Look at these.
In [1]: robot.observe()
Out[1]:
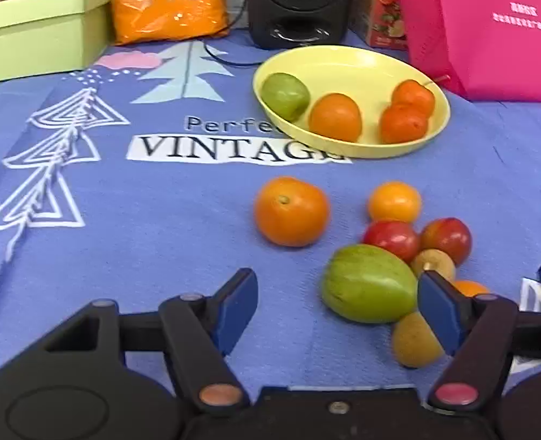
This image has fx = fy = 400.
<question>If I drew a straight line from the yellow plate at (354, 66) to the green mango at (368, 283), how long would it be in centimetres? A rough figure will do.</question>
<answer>about 31 centimetres</answer>
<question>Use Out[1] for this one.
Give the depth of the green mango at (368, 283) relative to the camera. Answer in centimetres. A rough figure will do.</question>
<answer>about 18 centimetres</answer>
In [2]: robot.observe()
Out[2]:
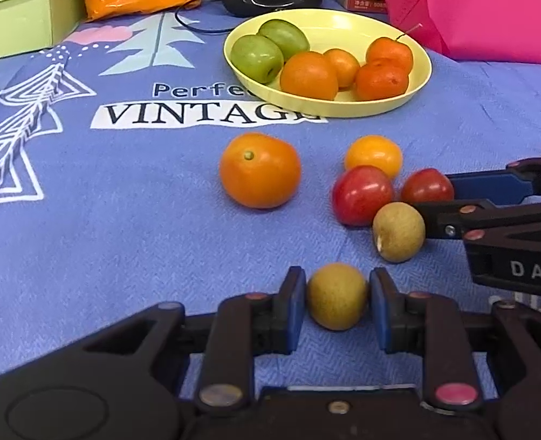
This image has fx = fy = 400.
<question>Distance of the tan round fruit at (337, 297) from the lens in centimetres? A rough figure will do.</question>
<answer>about 14 centimetres</answer>
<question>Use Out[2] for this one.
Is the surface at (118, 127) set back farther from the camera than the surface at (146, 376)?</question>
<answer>yep</answer>
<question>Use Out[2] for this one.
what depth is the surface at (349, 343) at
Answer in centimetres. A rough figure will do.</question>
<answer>about 15 centimetres</answer>
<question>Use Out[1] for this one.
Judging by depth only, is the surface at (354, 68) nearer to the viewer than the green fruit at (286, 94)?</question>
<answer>nope</answer>
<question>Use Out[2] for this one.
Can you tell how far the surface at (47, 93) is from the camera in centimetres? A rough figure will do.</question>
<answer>about 30 centimetres</answer>
